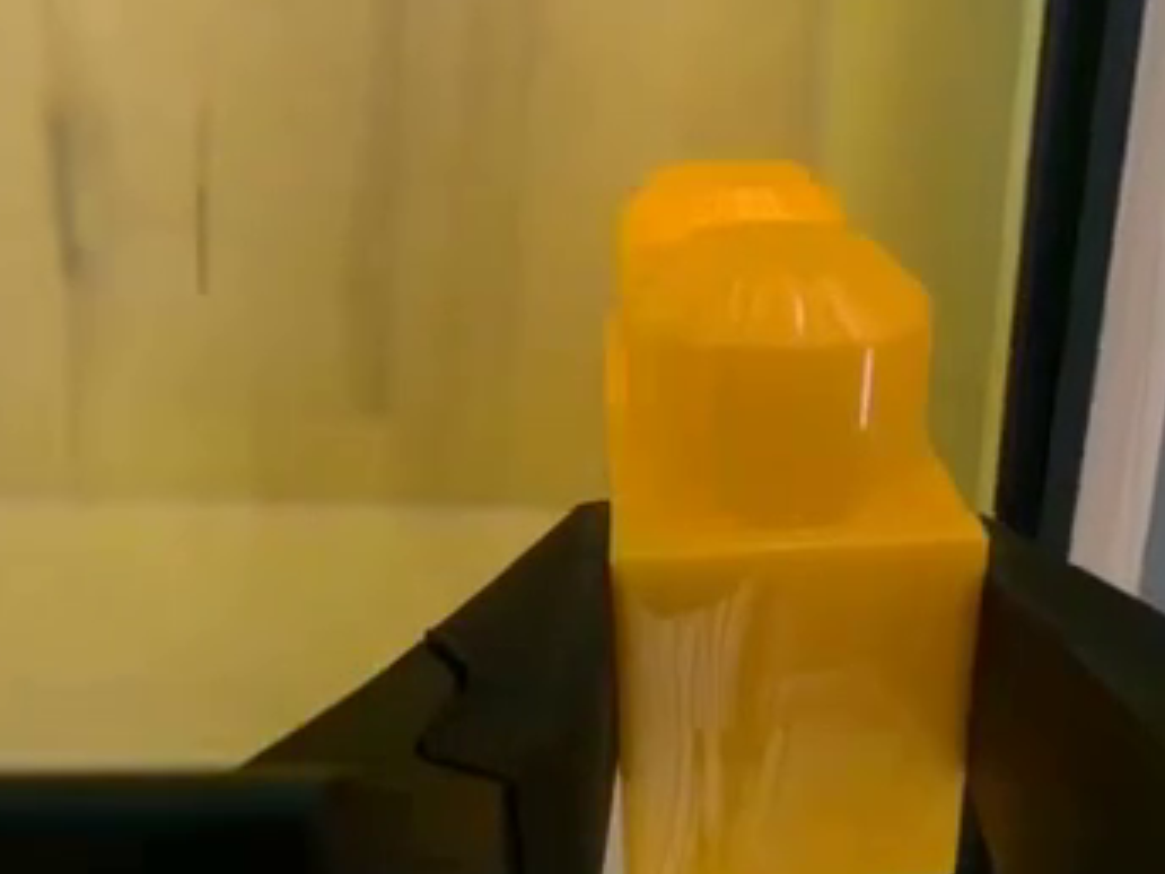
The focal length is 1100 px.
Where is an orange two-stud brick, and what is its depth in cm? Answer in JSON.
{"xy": [767, 431], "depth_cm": 8.7}
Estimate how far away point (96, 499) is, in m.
0.182
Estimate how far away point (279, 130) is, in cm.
17.6
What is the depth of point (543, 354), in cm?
18.7
